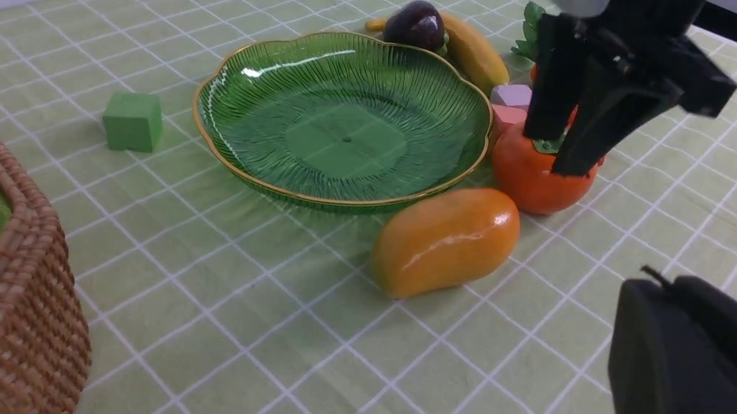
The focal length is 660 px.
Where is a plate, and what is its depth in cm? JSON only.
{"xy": [344, 119], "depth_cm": 62.6}
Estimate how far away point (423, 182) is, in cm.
55.4
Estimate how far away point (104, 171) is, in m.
0.523
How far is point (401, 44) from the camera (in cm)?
64.4
